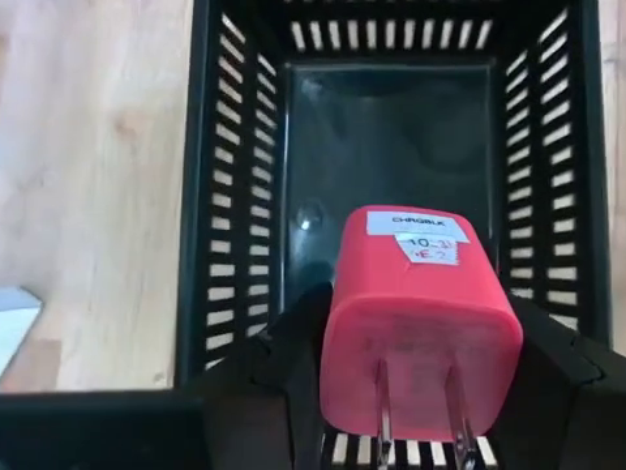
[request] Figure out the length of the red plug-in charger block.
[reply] 0.047 m
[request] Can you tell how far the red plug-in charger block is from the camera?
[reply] 0.071 m
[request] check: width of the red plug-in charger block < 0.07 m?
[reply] Yes
